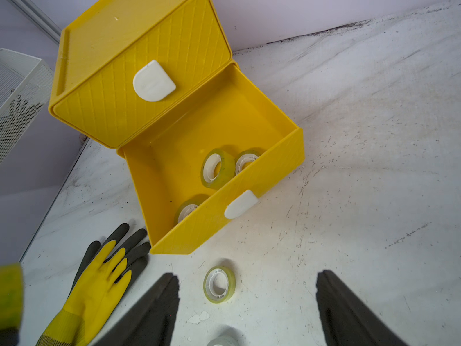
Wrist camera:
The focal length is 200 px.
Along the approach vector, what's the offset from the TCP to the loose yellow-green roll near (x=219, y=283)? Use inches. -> 4.8 in.
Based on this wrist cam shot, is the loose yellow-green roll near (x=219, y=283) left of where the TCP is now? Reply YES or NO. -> YES.
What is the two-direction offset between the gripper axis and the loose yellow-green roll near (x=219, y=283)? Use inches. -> 1.5 in left and 6.9 in down.
